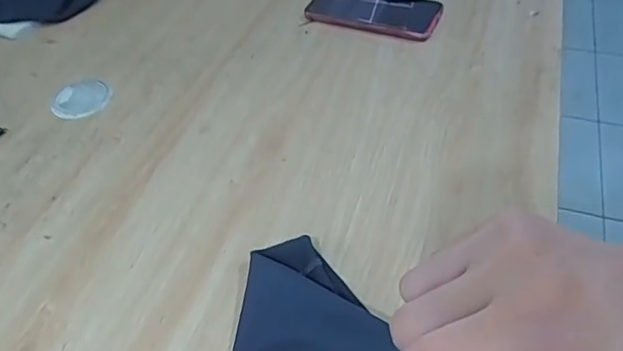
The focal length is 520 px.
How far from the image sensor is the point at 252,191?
0.474 metres

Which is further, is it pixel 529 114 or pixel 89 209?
pixel 529 114

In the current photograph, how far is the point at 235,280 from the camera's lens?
411 millimetres

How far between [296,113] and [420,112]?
0.128 meters

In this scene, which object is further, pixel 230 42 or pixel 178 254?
pixel 230 42

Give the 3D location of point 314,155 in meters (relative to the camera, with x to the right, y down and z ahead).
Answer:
(0.002, -0.020, 0.501)

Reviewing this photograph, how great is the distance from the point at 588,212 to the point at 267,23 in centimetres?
113.4

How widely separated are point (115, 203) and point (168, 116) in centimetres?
12.3

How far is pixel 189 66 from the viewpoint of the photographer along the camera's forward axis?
0.616m

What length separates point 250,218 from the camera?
0.453 m

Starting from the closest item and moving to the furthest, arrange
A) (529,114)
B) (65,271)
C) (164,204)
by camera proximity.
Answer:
(65,271) → (164,204) → (529,114)

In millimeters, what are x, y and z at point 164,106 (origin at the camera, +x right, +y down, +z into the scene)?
(-161, -75, 558)

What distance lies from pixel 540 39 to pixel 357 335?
441 mm

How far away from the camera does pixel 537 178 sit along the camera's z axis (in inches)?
18.48

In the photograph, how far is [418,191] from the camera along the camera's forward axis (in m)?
0.463

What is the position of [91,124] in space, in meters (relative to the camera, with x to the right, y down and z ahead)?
(-0.234, -0.054, 0.544)

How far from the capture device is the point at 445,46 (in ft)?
1.995

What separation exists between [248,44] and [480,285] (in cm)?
50.6

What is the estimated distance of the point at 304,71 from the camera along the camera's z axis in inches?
23.48

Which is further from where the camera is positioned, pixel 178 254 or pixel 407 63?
pixel 407 63

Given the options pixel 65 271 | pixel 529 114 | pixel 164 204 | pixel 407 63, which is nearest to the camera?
pixel 65 271

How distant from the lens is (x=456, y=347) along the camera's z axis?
171mm

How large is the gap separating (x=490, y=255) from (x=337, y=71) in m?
0.427
